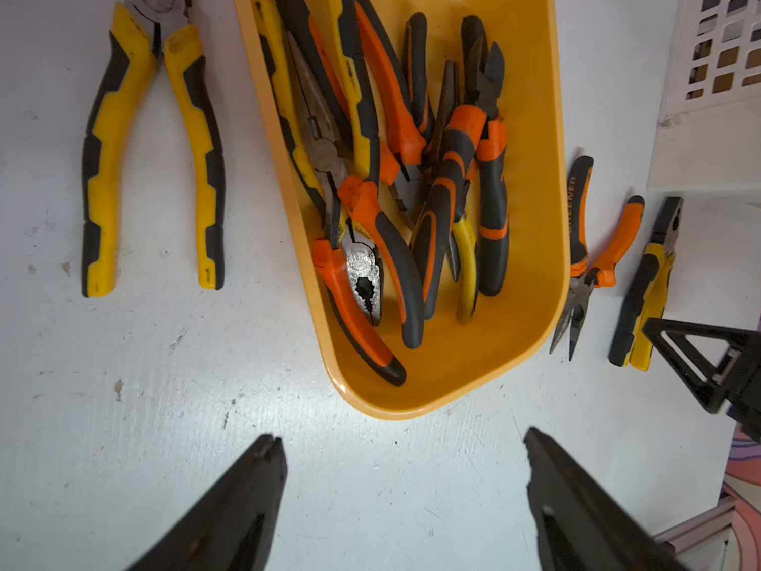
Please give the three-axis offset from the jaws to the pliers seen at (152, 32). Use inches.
left by 4.4, up by 4.2, forward by 4.6
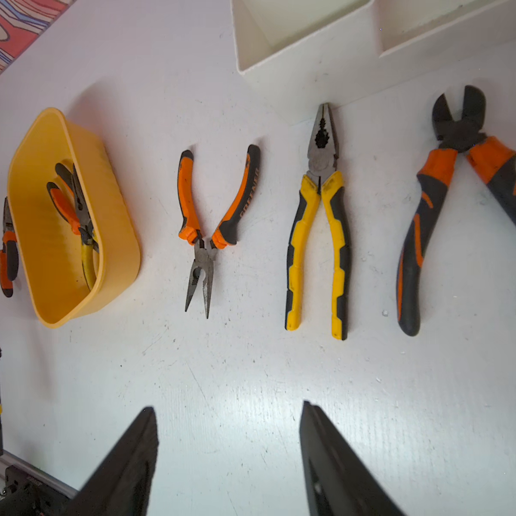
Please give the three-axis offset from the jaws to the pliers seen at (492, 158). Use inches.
right by 6.4, up by 2.3, forward by 5.1
